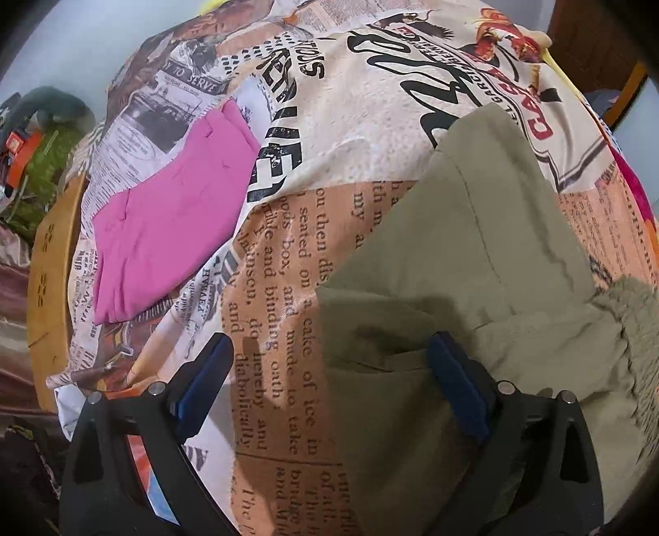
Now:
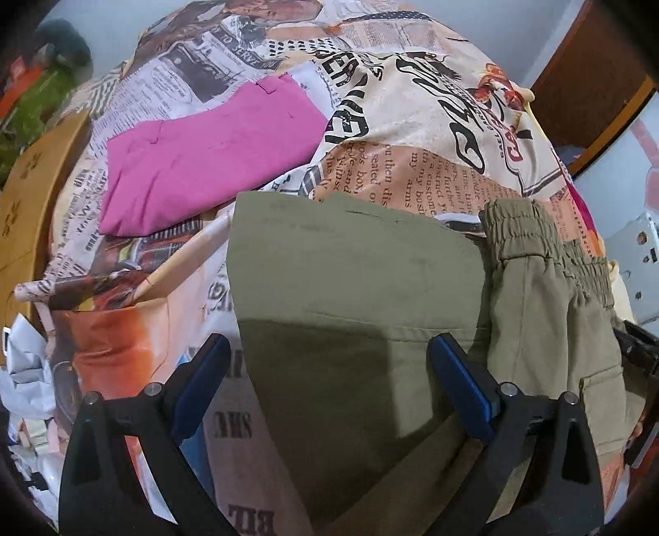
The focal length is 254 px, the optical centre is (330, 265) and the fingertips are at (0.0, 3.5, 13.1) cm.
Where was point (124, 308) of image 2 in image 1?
[125, 389]
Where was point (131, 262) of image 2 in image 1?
[125, 345]
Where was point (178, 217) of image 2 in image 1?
[150, 302]
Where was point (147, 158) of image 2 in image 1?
[118, 239]
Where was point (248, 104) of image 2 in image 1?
[191, 157]
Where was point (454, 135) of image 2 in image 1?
[428, 136]
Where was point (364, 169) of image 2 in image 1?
[291, 235]
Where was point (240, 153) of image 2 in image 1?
[189, 220]
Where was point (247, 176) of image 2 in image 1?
[196, 249]
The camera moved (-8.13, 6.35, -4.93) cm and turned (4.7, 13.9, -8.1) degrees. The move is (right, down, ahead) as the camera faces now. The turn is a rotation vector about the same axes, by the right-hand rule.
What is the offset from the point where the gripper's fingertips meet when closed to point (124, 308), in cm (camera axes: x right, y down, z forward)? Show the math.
Same point in image 1: (125, 389)
Lens distortion: too large to triangulate
Depth by eye ≈ 14.6 cm
Right of the camera ≈ -16.0 cm
Down from the camera ≈ 3.3 cm
From the fingertips = (right, down, depth) - fingertips = (-16.0, 3.3, 14.6) - (0.0, 3.5, 13.1) = (-16.0, -0.2, 1.5) cm
Would closing now pinch that exact spot? no
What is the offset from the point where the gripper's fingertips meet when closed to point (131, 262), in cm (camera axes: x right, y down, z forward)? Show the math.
Same point in image 1: (125, 345)
Lens distortion: too large to triangulate
Depth by eye ≈ 16.8 cm
Right of the camera ≈ -17.1 cm
Down from the camera ≈ -0.3 cm
From the fingertips = (right, down, depth) - fingertips = (-17.1, -0.3, 16.8) - (0.0, 3.5, 13.1) = (-17.1, -3.8, 3.7) cm
Would closing now pinch that exact spot? no
